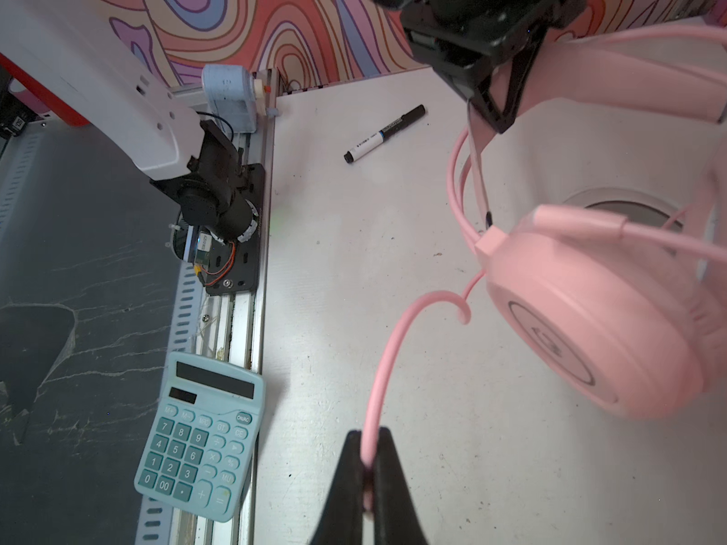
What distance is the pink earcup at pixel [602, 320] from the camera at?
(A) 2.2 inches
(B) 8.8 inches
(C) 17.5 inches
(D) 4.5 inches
(D)
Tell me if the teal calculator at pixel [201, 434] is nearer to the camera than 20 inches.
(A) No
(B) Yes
(B)
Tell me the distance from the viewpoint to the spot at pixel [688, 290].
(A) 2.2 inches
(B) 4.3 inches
(B)
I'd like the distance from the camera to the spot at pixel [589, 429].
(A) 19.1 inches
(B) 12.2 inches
(B)
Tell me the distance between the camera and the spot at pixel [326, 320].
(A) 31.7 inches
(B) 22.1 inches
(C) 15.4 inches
(C)
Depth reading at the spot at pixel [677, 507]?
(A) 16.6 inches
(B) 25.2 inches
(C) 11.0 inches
(C)
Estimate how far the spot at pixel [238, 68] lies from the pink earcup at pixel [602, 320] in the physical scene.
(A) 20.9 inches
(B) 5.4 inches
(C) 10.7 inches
(A)
